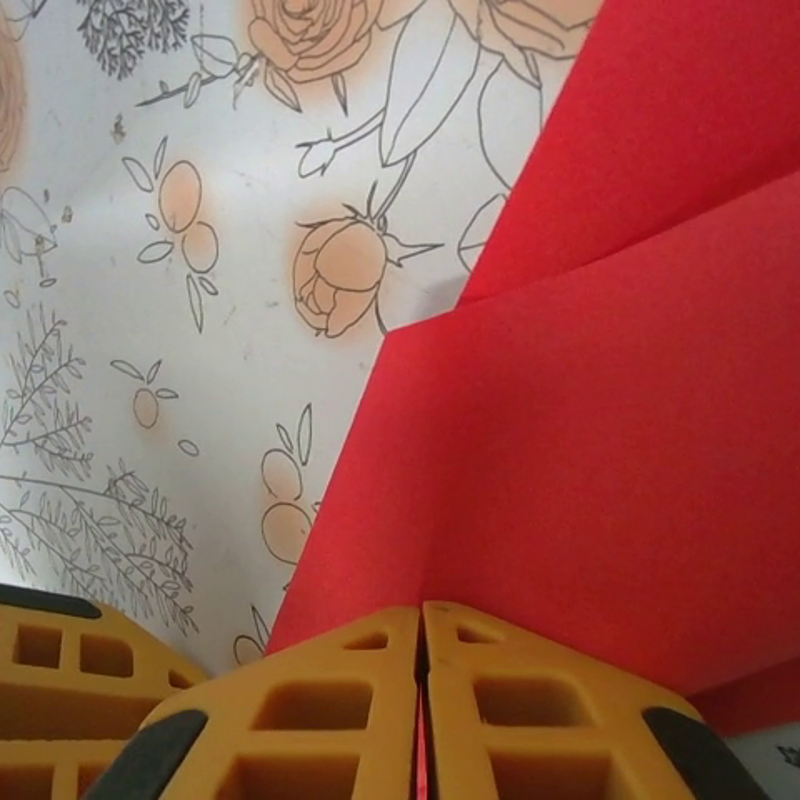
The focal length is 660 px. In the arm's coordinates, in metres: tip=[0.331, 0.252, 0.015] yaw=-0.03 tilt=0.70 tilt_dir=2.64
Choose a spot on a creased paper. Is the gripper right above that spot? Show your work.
Creased paper: at (669, 417)
Where the gripper would land: (424, 638)
Gap right in the image ≈ 0.033 m
Gap up in the image ≈ 0.036 m
Image right, in the arm's axes = (cos(yaw), sin(yaw)) = (cos(-0.03), sin(-0.03)) = (1.000, -0.030)
Image up, in the arm's axes = (-sin(yaw), cos(yaw)) = (0.030, 1.000)
Move = gap right × image right + gap up × image up = 0.033 × (1.000, -0.030) + 0.036 × (0.030, 1.000) = (0.034, 0.035) m
New position = tip + move = (0.331, 0.252) + (0.034, 0.035) = (0.365, 0.287) m
Distance to move = √(0.034² + 0.035²) = 0.049 m
Lined up (within 0.02 m)? 0.049 ≥ 0.02, so no
